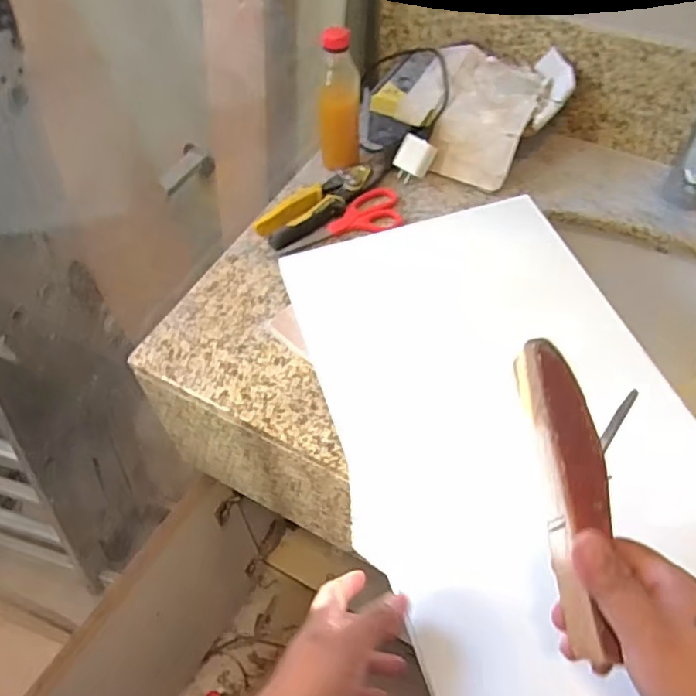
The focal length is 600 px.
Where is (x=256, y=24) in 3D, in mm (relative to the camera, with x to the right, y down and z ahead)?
(-123, -435, 808)

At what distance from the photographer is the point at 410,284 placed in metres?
0.675

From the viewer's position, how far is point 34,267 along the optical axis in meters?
0.891

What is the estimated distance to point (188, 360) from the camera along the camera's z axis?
63.0cm

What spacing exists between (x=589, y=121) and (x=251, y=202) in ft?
1.642

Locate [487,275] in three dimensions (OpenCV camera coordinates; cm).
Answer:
(15.5, -8.0, 66.9)

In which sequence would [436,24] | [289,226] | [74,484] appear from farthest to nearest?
[74,484] → [436,24] → [289,226]

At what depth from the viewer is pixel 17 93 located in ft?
2.616

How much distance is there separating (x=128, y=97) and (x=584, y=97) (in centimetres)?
66.9

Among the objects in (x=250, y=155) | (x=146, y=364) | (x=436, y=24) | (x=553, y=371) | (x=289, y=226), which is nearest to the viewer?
(x=553, y=371)

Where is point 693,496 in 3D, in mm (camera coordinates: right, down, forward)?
(294, 126, 512)

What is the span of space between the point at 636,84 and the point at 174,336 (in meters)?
0.633

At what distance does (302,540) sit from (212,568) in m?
0.302

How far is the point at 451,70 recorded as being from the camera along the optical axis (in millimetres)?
775

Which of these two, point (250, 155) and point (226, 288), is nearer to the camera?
point (226, 288)

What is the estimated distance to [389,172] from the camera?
78.1cm

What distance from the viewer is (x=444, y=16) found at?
804 mm

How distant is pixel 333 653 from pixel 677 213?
64.9 cm

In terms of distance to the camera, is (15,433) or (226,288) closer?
(226,288)

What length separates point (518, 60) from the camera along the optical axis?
0.788m

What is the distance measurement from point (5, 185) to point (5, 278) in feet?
0.423

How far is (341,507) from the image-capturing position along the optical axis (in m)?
0.637

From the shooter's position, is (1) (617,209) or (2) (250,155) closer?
(1) (617,209)
